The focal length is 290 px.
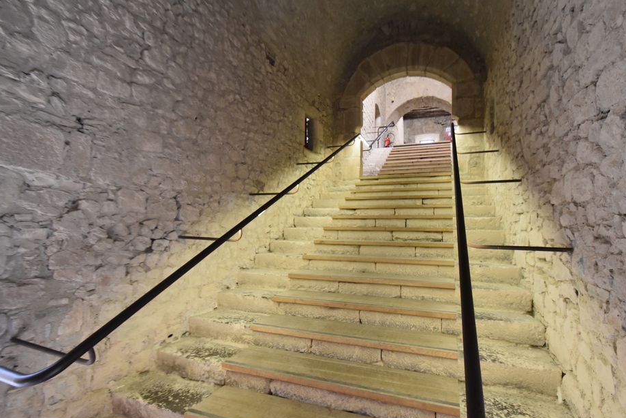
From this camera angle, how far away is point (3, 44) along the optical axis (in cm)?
140

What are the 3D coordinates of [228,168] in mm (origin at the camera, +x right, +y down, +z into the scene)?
(-792, -389, 2766)

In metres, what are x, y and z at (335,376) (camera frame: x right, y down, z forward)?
(0.14, 0.97, 1.66)

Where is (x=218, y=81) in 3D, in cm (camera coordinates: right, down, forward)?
(-85, -116, 265)

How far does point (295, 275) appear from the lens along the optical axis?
2622 millimetres

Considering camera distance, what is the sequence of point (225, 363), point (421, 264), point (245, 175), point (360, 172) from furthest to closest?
1. point (360, 172)
2. point (245, 175)
3. point (421, 264)
4. point (225, 363)

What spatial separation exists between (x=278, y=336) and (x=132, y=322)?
3.12 feet

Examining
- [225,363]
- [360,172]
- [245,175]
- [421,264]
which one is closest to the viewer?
[225,363]

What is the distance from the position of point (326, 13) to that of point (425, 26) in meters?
1.74

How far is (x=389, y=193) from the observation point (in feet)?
12.9

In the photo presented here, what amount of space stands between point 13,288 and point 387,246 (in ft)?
8.38

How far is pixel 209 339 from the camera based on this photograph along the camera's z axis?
2.25 m

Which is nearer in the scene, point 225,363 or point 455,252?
point 225,363

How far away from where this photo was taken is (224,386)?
1.85 m

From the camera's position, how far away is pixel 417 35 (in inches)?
188

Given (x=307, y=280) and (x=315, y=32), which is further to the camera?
(x=315, y=32)

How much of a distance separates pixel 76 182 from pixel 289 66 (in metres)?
2.94

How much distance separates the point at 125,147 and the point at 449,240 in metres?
2.76

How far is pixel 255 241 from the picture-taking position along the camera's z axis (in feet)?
10.4

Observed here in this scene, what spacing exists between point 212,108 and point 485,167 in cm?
370

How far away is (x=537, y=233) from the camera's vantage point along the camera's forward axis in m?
1.85

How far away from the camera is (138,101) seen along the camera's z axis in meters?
1.96

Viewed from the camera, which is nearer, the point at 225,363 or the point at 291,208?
the point at 225,363
